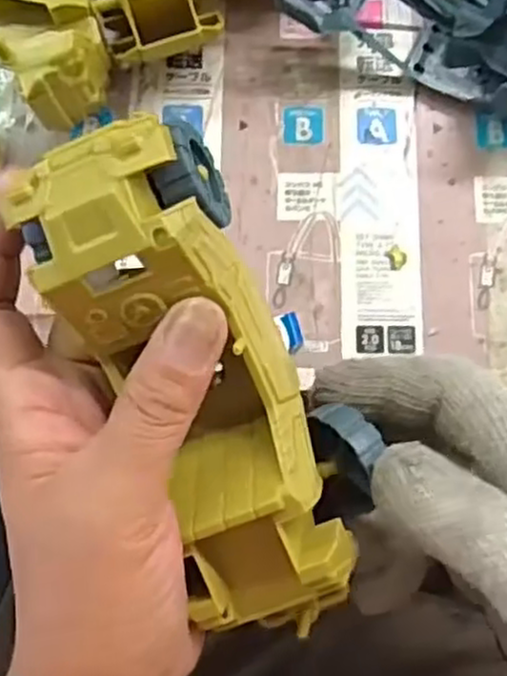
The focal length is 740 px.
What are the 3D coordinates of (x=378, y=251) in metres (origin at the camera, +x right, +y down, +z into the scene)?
(0.060, -0.041, 0.347)

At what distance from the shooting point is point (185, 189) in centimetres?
23.0

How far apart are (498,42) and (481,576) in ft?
0.823

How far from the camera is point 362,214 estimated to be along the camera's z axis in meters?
0.350

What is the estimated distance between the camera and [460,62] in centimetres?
35.4

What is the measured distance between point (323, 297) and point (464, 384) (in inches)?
3.93

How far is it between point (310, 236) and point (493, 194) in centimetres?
9.2

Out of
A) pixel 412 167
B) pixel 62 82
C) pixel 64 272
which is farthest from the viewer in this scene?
pixel 412 167

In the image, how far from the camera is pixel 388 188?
1.153 ft

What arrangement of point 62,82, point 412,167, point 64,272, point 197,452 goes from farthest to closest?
point 412,167 > point 62,82 > point 197,452 > point 64,272

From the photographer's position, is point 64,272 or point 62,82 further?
point 62,82

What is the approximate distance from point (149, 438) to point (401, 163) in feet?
0.671

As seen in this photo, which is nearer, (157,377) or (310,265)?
(157,377)

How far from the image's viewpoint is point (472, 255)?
34.5 centimetres

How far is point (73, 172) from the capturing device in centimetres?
22.0

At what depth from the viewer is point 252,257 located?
1.144 feet

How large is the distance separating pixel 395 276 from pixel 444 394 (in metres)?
0.096

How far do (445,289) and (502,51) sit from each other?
122 millimetres

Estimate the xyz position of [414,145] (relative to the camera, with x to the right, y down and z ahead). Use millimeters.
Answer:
(79, -95, 354)

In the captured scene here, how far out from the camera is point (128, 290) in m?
0.224

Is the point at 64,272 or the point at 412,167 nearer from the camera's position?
the point at 64,272

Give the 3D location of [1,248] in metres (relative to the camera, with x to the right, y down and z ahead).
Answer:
(-0.084, -0.031, 0.254)

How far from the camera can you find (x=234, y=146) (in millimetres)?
357
